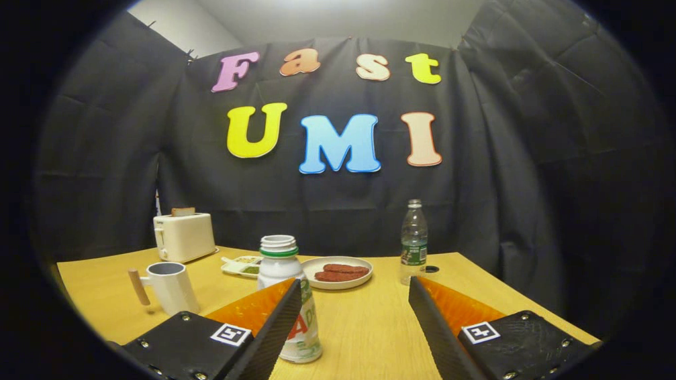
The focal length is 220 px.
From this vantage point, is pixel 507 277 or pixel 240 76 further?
pixel 240 76

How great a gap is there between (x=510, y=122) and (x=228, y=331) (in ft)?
3.719

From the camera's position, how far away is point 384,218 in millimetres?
910

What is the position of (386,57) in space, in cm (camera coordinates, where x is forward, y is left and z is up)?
(98.3, -24.5, 84.0)

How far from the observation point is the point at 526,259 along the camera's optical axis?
58.9 centimetres

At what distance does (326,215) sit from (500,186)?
0.771 m

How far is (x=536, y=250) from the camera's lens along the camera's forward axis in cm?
56.4

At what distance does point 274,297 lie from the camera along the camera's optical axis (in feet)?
0.379

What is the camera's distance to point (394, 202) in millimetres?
911

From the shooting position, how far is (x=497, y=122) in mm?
770

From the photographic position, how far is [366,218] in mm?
917

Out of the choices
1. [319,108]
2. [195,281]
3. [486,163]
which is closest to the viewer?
[195,281]

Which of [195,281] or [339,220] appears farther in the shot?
[339,220]

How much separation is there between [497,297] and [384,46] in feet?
4.588

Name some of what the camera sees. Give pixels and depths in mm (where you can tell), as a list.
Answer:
- clear water bottle [413, 242]
- wooden table [366, 346]: 238 mm
- white toaster [183, 235]: 624 mm
- white plate [336, 281]: 485 mm
- small dish [243, 267]: 554 mm
- white cup [173, 288]

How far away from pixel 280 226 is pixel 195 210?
21.21 inches

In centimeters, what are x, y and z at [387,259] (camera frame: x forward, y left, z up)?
(70.2, -16.4, -27.1)

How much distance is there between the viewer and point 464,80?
890 mm
